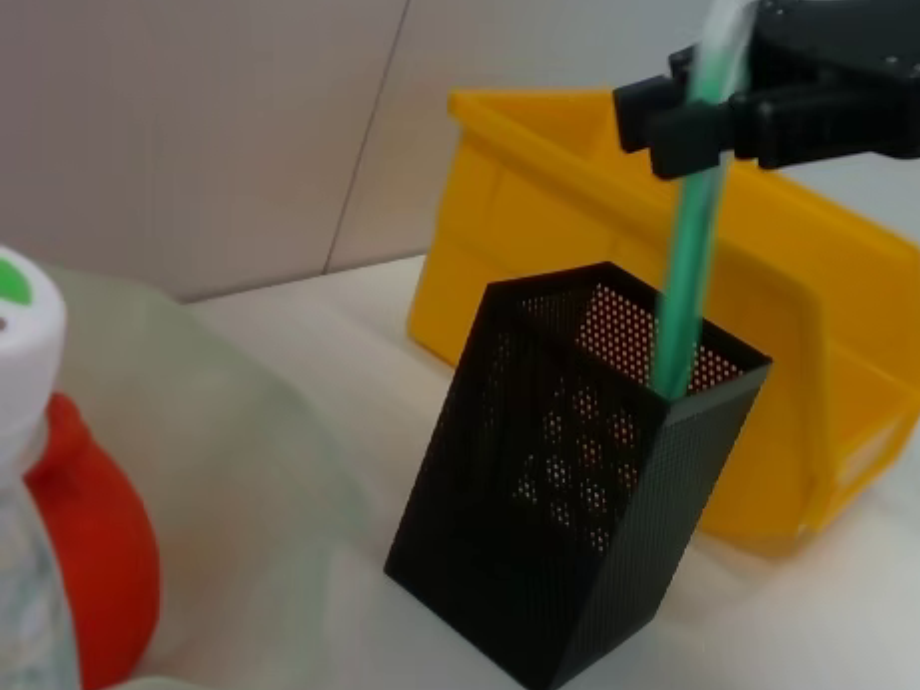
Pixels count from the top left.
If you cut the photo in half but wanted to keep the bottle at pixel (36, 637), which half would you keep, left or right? left
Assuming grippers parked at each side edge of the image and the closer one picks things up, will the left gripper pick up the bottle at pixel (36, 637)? yes
